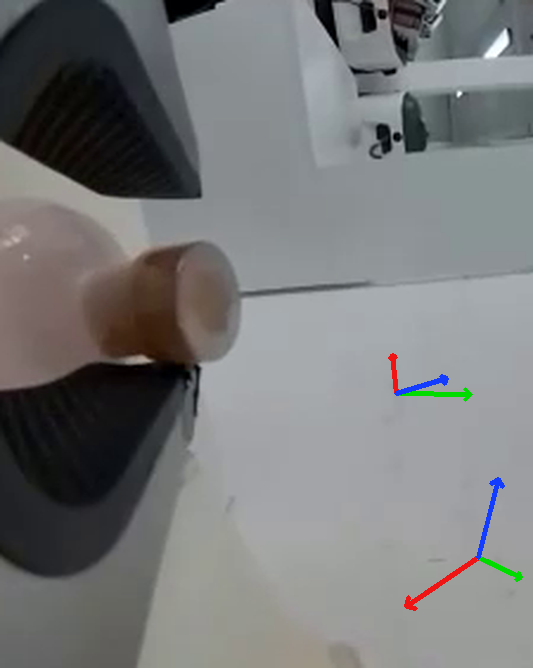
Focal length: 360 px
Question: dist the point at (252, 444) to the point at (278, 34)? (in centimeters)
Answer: 65.8

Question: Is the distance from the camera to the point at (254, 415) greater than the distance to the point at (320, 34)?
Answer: No.

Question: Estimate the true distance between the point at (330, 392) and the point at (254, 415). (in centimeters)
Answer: 8.4

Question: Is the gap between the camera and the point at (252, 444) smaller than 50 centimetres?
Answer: Yes.

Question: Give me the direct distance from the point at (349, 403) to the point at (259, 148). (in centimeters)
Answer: 51.2

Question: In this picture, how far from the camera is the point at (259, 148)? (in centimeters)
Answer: 63.0

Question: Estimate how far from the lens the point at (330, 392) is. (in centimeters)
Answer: 38.6

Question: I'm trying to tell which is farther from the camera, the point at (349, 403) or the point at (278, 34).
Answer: point at (278, 34)

